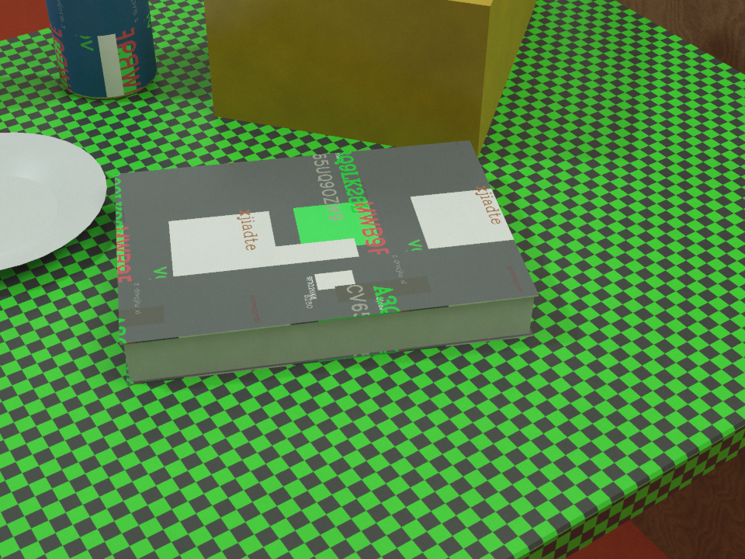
**Question:** I need to know: is the spot at pixel (x=610, y=105) nearer the camera than the book at pixel (x=313, y=261) is? Write 1 for yes and 0 for no.
**Answer:** 0

**Question:** what depth is the spot at pixel (x=611, y=236) at
(in centimetres) No need to be exact.
**Answer:** 75

**Question:** I need to know if the spot at pixel (x=292, y=474) is closer than 50cm to the camera. Write 1 for yes and 0 for no.
**Answer:** 0

